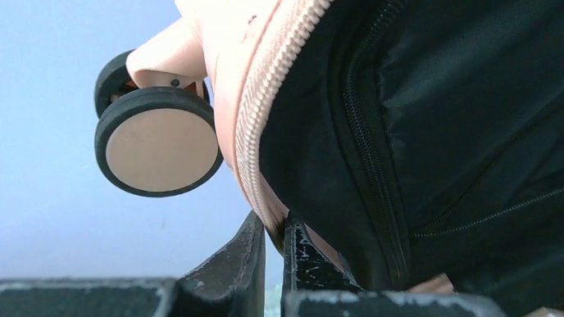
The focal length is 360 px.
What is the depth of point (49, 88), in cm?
27.5
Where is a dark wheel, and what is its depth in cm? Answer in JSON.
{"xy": [158, 155], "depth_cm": 17.9}
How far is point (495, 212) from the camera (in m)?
0.31
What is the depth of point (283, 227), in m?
0.12
